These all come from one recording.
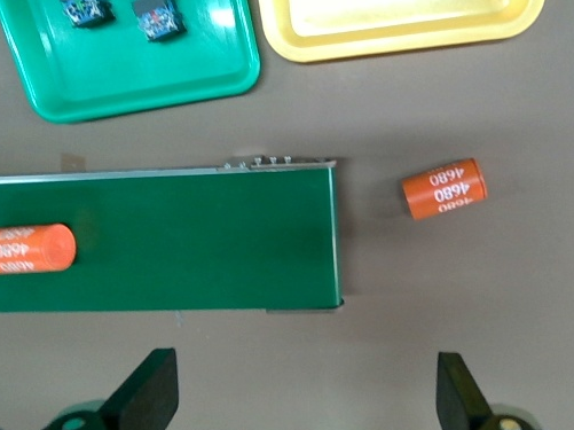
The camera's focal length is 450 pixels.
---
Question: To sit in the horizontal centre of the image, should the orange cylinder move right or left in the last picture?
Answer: left

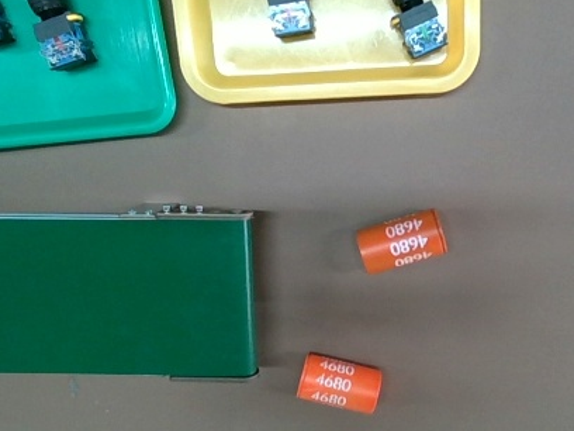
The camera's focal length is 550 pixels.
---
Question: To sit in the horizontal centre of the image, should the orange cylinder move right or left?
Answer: left

